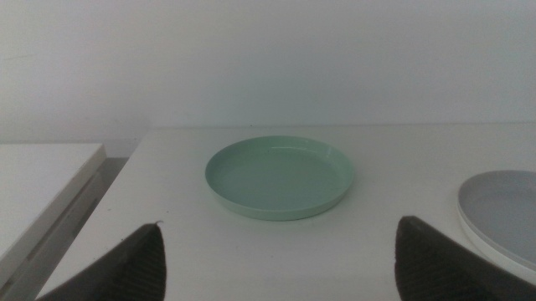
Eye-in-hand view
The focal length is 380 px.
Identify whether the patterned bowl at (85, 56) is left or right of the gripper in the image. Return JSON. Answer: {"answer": null}
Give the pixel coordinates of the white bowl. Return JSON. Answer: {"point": [491, 245]}
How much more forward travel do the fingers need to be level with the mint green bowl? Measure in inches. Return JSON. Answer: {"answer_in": 13.2}
